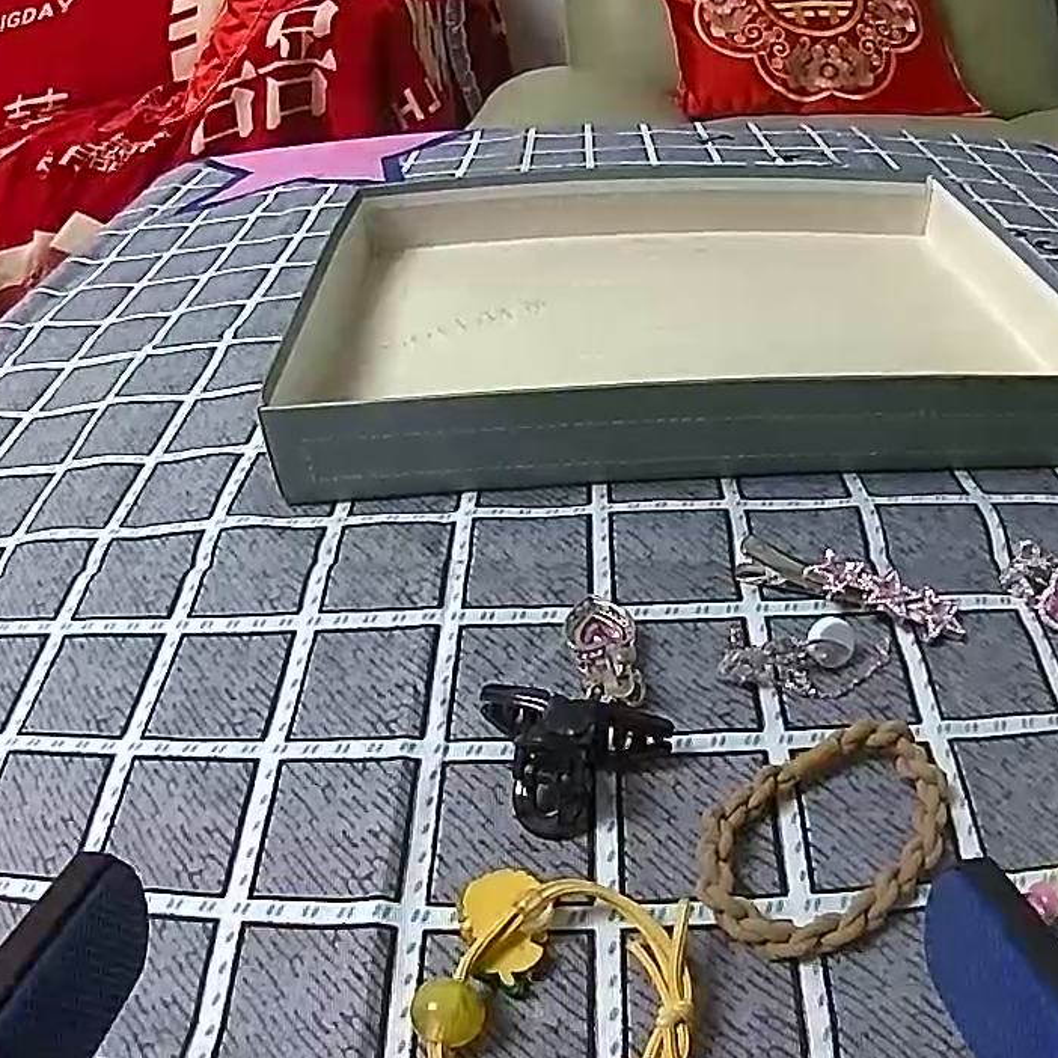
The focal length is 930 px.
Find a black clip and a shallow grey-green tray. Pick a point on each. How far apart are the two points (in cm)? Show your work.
Black clip: at (558, 736), depth ≈ 18.9 cm
Shallow grey-green tray: at (666, 321), depth ≈ 35.0 cm
Offset in the image plane ≈ 14.3 cm
Depth offset = 35.0 - 18.9 = 16.1 cm
Straight-line distance = sqrt(offset in the image plane^2 + depth offset^2) = sqrt(14.3^2 + 16.1^2) = 21.5 cm
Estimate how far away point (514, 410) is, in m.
0.26
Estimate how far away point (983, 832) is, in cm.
18.1
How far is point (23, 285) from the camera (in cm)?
102.4
